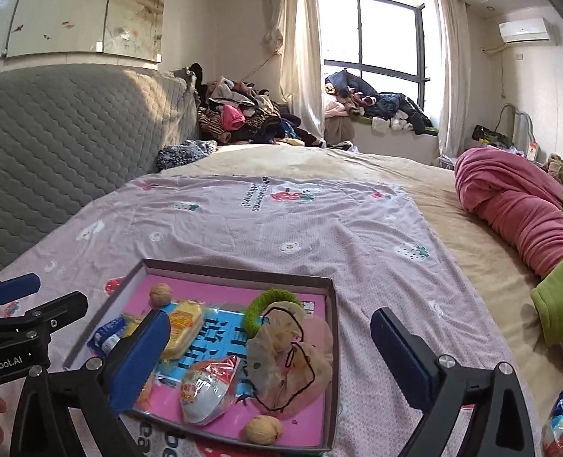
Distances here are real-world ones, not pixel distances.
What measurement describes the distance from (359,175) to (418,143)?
6.619ft

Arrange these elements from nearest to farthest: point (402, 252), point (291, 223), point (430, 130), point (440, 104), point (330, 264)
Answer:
point (330, 264), point (402, 252), point (291, 223), point (440, 104), point (430, 130)

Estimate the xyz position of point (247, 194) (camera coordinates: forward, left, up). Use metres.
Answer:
(0.665, 0.093, 0.094)

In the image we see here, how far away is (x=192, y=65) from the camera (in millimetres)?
1590

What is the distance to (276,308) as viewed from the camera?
0.234 metres

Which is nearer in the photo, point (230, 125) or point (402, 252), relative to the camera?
point (402, 252)

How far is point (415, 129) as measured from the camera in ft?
7.436

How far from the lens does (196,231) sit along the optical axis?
475 mm

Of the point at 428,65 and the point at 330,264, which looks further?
the point at 428,65

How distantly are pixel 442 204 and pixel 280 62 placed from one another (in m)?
2.172

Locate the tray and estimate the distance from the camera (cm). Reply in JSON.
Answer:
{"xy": [235, 272], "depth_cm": 34.4}

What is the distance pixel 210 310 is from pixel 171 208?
0.363m

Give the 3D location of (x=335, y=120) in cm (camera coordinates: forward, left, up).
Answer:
(232.5, -56.4, 112.3)

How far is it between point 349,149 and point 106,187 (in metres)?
1.939

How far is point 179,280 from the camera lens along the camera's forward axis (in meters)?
0.355

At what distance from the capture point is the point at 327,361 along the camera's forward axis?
0.203m

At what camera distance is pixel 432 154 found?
7.723ft

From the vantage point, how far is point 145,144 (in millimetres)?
986
